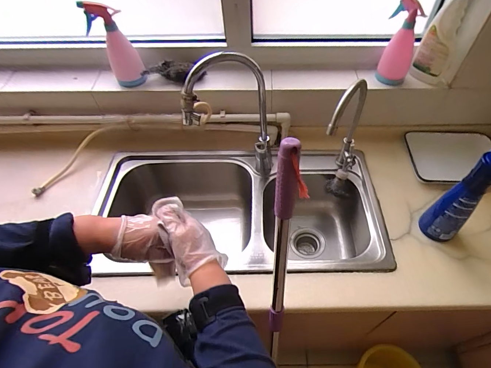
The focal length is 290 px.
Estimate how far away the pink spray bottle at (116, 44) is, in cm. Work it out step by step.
Edge pixels: (94, 2), (132, 87)
True span ≈ 24.4 cm
Span in pixels = √((132 − 94)² + (87 − 2)²) = 93 px
Distance from the camera = focal length × true span / span in pixels = 290 × 24.4 / 93 = 76.1 cm
